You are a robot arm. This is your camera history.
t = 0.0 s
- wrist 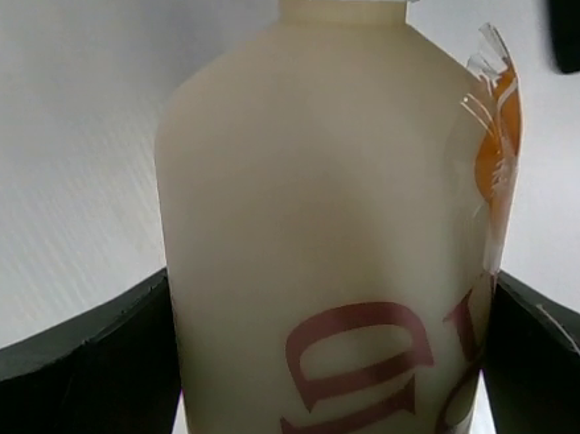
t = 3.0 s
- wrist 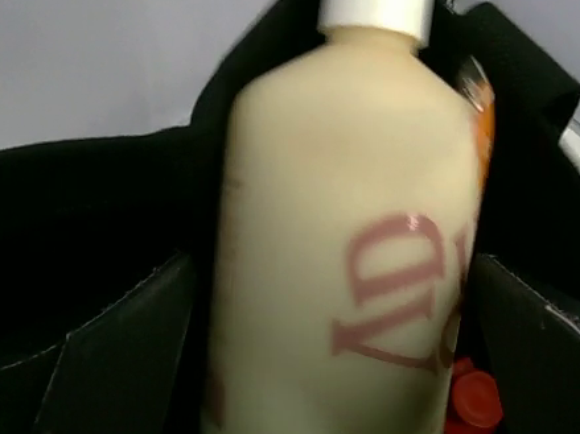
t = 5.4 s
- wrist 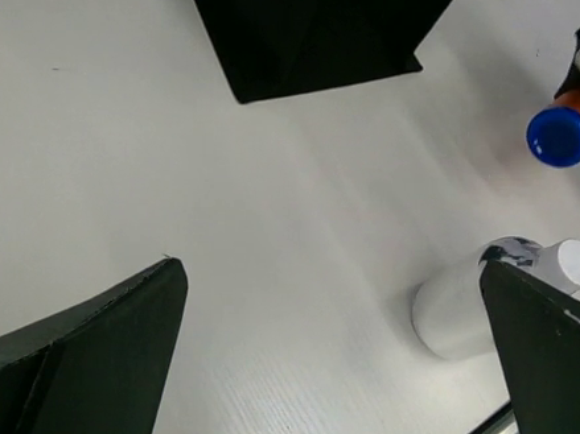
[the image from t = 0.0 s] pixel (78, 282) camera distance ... 23 centimeters
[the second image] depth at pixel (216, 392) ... 14 centimeters
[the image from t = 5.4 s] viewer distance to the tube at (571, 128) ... 41 centimeters
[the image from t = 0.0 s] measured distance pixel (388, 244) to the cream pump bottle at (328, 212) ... 1 centimeter
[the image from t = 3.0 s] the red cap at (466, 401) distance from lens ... 18 centimeters
